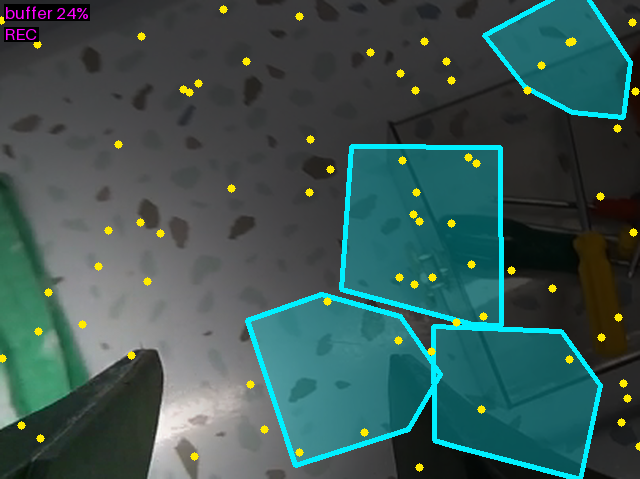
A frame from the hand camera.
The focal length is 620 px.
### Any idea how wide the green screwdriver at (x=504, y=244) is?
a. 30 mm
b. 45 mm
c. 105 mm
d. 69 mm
a

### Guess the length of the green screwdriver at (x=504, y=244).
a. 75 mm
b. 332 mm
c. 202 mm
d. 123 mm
a

